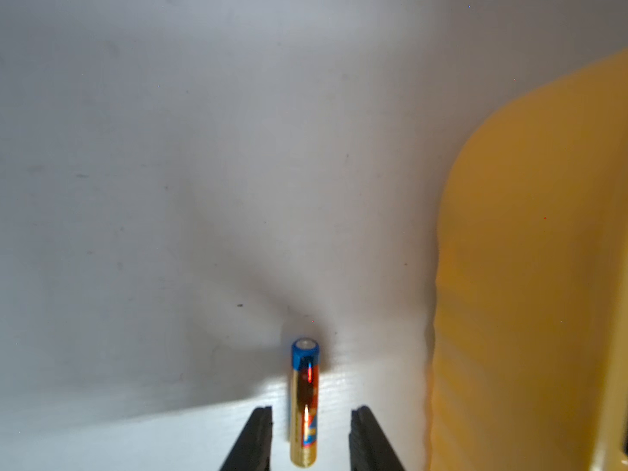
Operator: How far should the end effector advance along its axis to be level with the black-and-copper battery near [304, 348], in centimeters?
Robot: 1.2 centimeters.
